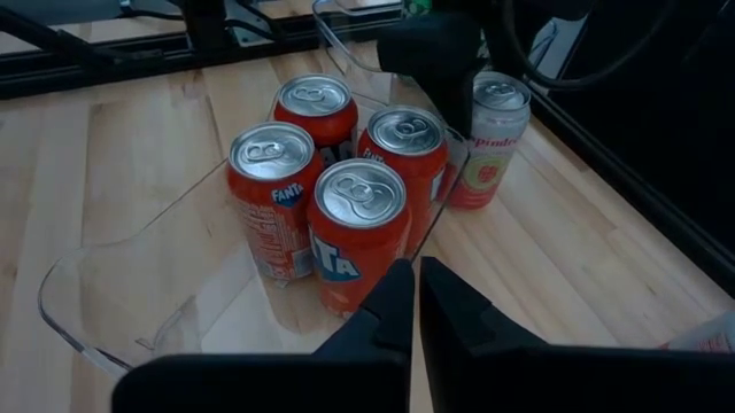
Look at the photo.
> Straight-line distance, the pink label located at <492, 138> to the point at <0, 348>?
0.409 metres
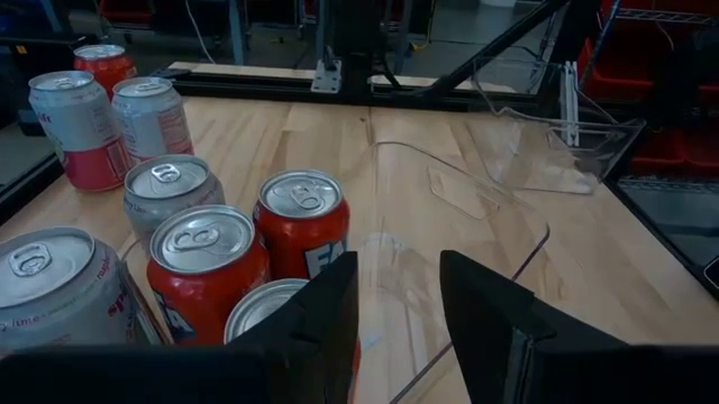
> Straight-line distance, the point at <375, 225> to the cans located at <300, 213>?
0.199 metres
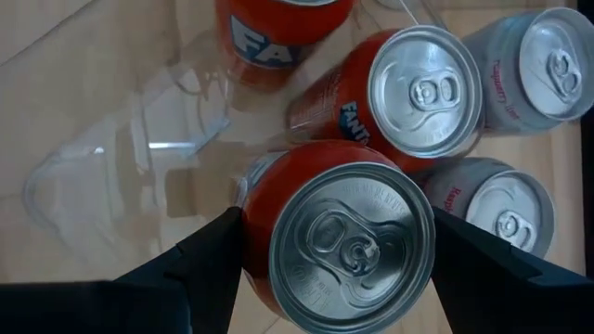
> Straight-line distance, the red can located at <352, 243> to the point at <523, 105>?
0.125 metres
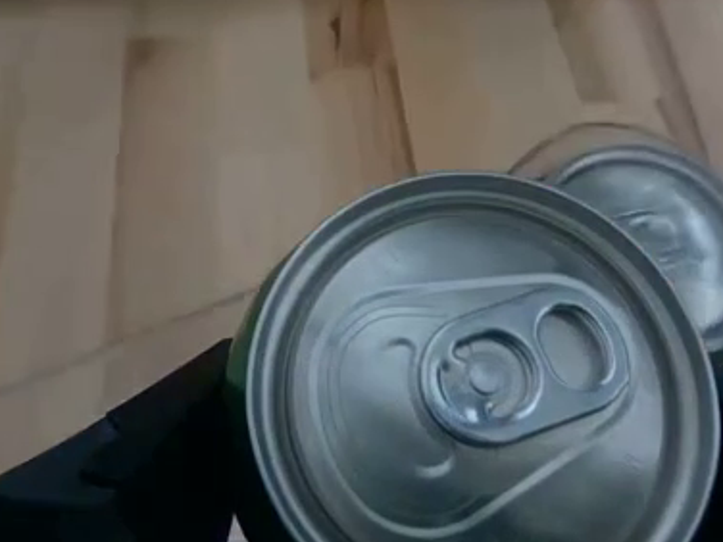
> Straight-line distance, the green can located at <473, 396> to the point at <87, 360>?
0.217 metres
